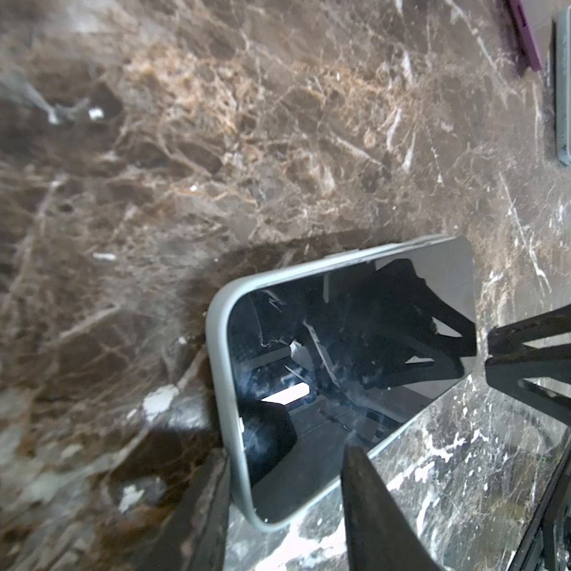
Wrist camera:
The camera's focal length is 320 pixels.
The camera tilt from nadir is 38°.
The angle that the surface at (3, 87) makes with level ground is 0°.
